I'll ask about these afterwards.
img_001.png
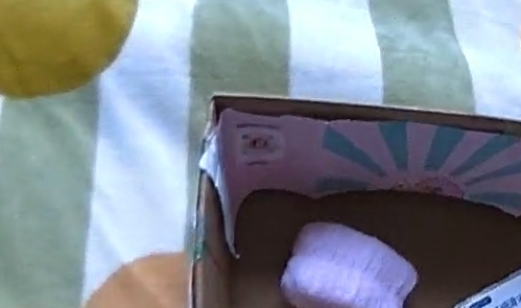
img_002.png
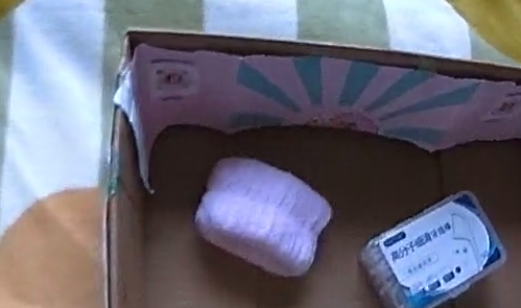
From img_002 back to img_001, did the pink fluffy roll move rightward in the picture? Yes.
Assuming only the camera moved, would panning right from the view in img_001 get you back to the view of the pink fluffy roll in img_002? Yes.
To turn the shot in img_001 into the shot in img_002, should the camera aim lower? Yes.
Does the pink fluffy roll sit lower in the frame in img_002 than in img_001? No.
